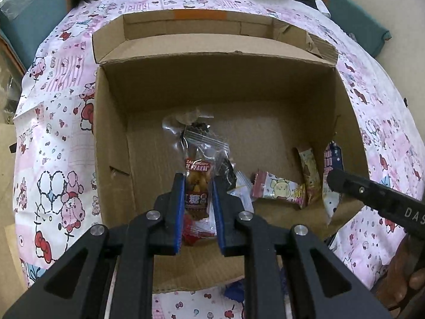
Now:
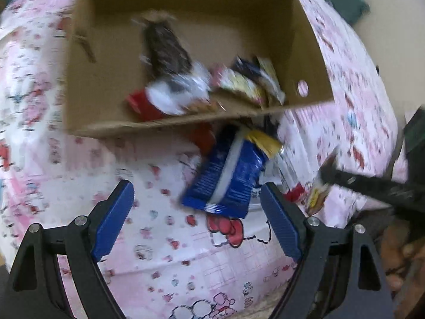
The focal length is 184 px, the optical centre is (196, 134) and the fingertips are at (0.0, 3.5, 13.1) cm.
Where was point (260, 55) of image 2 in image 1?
[301, 147]
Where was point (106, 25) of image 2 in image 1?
[138, 127]
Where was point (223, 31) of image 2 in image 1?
[262, 123]
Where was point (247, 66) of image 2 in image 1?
[288, 163]
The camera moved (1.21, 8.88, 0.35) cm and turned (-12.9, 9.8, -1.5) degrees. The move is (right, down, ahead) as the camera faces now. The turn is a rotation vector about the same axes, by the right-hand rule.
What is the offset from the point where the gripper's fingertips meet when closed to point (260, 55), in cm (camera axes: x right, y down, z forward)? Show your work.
In image 1: (301, 147)
Lens distortion: too large to triangulate
Depth ≈ 26.7 cm
Right of the camera ≈ 10.4 cm
Down from the camera ≈ -12.9 cm
From the fingertips = (right, down, depth) − fingertips = (10.4, -12.9, 26.7) − (0.0, 3.5, 13.1) = (10.4, -16.4, 13.6) cm
Would closing now pinch that exact spot? no
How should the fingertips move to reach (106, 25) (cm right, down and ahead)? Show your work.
In image 1: (138, 127)
Lens distortion: too large to triangulate
Depth ≈ 19.5 cm
Right of the camera ≈ -12.2 cm
Down from the camera ≈ -14.8 cm
From the fingertips = (right, down, depth) − fingertips = (-12.2, -14.8, 19.5) − (0.0, 3.5, 13.1) = (-12.2, -18.3, 6.4) cm
Would closing now pinch that exact spot? no
